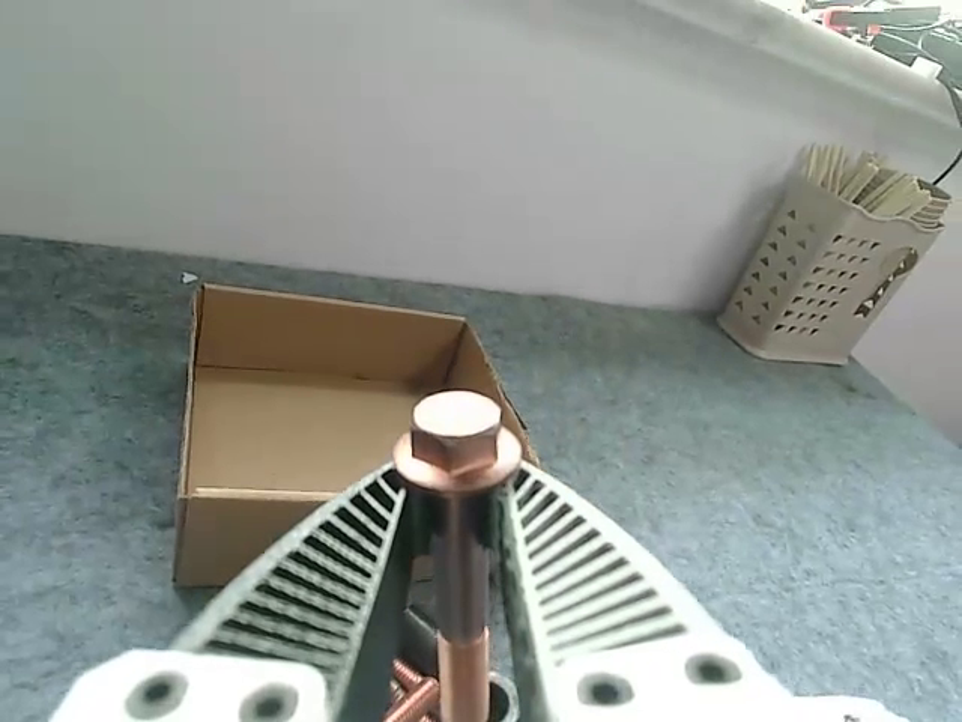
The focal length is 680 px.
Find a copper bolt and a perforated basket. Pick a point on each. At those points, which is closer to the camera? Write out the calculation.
Copper bolt: at (454, 439), depth ≈ 11.2 cm
Perforated basket: at (830, 263), depth ≈ 60.3 cm
Compare the depths: 11.2 < 60.3
Closer: copper bolt
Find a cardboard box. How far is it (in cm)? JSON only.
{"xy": [257, 533], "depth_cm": 25.4}
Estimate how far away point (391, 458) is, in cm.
36.1
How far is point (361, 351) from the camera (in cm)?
39.7
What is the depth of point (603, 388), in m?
0.503
